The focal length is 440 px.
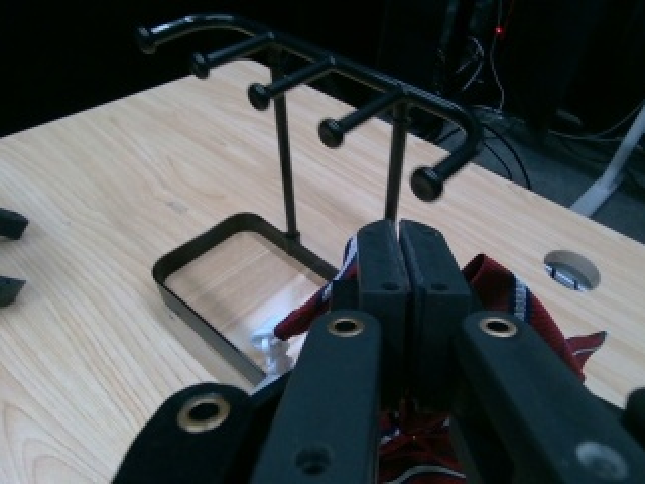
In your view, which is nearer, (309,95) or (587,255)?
(587,255)

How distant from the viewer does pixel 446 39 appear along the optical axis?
1566mm

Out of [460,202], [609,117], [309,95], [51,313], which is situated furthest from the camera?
[609,117]

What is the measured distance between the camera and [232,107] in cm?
57.0

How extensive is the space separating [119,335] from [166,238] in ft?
0.328

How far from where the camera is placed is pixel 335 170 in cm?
47.7

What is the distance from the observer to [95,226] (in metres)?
0.409

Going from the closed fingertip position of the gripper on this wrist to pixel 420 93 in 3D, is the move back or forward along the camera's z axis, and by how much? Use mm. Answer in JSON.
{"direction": "forward", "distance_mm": 83}

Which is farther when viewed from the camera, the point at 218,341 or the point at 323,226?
the point at 323,226

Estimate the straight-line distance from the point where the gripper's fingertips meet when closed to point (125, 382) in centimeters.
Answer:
25.6

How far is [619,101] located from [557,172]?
41.0 centimetres

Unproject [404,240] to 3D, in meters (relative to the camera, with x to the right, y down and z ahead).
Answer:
(0.020, 0.000, 0.104)

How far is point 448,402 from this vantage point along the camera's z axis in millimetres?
81

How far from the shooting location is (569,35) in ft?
4.459

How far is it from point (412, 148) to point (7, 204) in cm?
41.2

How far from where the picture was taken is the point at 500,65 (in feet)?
6.022

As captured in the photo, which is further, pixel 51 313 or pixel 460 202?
pixel 460 202

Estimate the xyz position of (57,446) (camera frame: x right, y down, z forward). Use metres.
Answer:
(-0.156, 0.122, 0.273)

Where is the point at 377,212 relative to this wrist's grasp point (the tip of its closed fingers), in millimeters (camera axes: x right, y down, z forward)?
(36, -35, 315)

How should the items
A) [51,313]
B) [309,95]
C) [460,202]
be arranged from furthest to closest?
[309,95]
[460,202]
[51,313]

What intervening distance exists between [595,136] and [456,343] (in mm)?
2054

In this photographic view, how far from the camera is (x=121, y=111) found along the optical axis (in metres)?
0.556

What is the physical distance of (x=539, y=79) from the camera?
1540 millimetres

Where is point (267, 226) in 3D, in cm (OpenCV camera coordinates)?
(-4.6, -1.3, 37.7)

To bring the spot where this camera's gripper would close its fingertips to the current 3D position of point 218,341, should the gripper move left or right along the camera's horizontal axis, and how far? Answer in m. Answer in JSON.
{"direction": "left", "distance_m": 0.087}

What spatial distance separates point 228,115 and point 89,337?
1.067 ft

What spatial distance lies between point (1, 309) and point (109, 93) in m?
0.772
